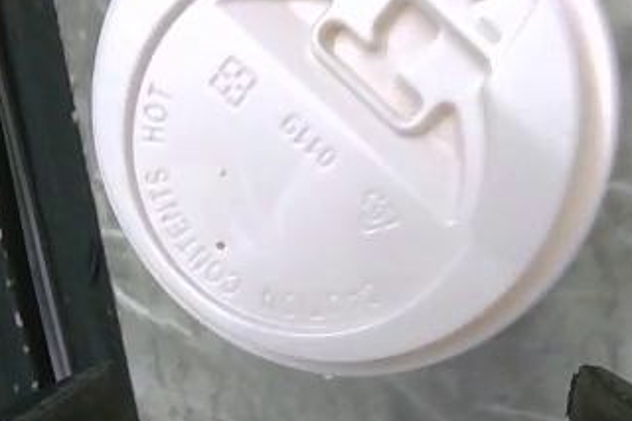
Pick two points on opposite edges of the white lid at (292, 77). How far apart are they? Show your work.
Actual size ≈ 8.3 cm
Endpoints: (111, 4), (599, 200)
Size in the image = √((599 − 111)² + (200 − 4)²) = 526 px
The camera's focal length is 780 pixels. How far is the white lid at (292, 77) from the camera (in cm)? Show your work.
Depth = focal length × actual size / size in the image = 780 × 8.3 / 526 = 12.3 cm
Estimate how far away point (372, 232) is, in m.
0.125
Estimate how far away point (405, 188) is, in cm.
12.2
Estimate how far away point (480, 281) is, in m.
0.121
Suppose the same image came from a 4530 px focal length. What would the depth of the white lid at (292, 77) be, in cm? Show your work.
Depth = focal length × actual size / size in the image = 4530 × 8.3 / 526 = 71.5 cm
